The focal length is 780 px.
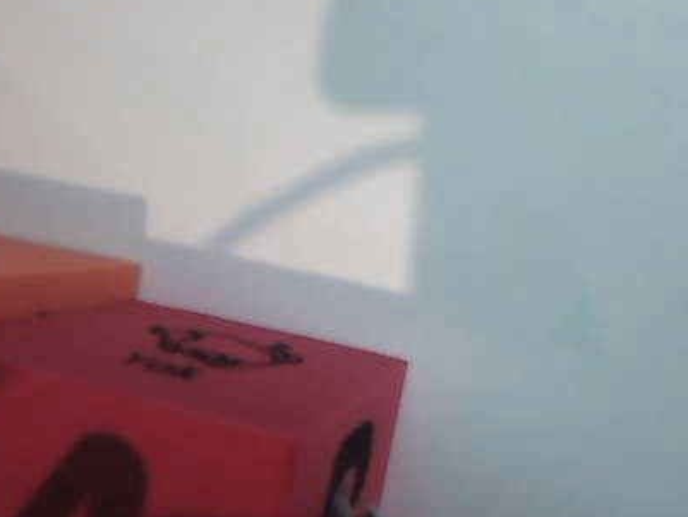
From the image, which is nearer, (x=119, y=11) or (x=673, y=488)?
(x=673, y=488)

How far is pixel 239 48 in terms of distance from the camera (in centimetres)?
13.7

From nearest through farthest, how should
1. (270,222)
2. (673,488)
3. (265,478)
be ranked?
(265,478) < (673,488) < (270,222)

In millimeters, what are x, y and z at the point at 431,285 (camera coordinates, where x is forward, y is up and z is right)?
(128, -5, 14)

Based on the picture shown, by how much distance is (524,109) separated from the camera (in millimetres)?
122

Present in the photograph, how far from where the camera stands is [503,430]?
125mm

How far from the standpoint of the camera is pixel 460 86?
0.410 feet

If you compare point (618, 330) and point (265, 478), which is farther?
point (618, 330)

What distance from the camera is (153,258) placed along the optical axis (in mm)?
144

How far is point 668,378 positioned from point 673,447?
0.01m

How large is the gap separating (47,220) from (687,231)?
0.370 ft

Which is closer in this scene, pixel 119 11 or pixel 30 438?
pixel 30 438

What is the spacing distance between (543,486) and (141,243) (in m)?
0.08

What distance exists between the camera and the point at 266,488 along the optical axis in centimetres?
8.2

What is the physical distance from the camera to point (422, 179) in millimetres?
128

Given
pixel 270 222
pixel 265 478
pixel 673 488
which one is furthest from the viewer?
pixel 270 222

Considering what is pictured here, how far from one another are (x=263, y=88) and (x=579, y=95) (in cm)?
5.4

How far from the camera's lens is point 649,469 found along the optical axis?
0.386 feet

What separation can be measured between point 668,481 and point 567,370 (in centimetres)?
2.2

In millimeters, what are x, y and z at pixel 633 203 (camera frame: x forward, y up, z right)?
(117, 8, 45)

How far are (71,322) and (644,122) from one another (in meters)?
0.09

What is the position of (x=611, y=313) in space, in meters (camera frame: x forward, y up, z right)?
(0.119, -0.009, 0.042)

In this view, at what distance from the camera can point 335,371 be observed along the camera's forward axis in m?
0.11
